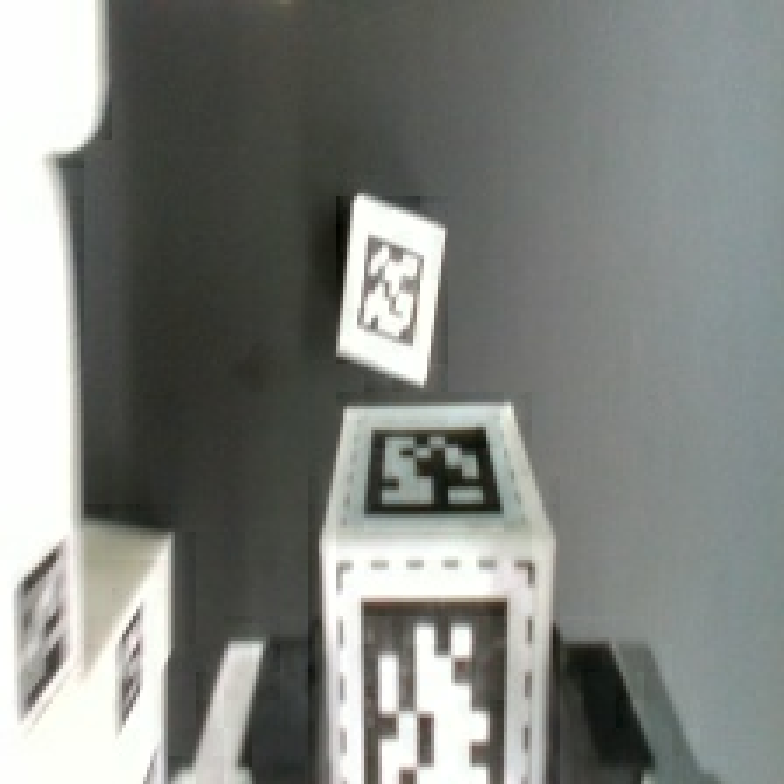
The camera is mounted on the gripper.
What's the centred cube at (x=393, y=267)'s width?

1.3 in.

